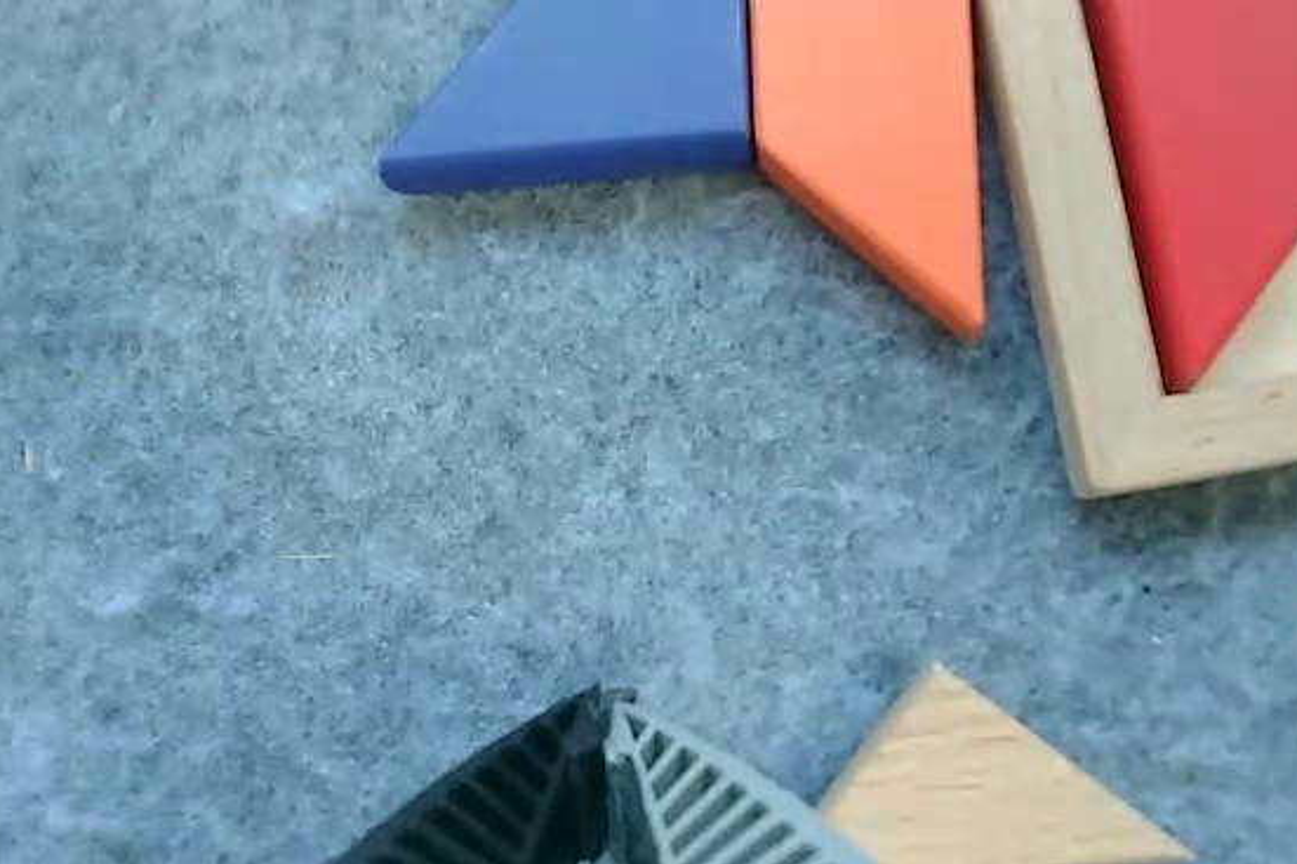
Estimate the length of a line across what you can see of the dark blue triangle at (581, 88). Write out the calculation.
Actual size ≈ 3.9 cm
Edges: (423, 102), (747, 75)
Size in pixels = sqrt((747 - 423)^2 + (102 - 75)^2) = 325 px
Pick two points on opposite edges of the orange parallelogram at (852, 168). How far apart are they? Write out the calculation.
Actual size ≈ 2.4 cm
Edges: (765, 172), (979, 163)
Size in pixels = sqrt((979 - 765)^2 + (172 - 163)^2) = 214 px
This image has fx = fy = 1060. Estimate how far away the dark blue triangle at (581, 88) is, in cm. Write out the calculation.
Depth = focal length * actual size / size in pixels = 1060 * 3.9 / 325 = 12.7 cm
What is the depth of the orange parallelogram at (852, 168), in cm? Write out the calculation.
Depth = focal length * actual size / size in pixels = 1060 * 2.4 / 214 = 11.9 cm
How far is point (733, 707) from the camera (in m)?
0.13
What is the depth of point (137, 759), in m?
0.14
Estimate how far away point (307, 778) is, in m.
0.13
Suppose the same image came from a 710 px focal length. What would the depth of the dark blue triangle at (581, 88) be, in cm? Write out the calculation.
Depth = focal length * actual size / size in pixels = 710 * 3.9 / 325 = 8.5 cm
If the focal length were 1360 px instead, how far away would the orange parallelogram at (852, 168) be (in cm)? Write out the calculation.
Depth = focal length * actual size / size in pixels = 1360 * 2.4 / 214 = 15.3 cm
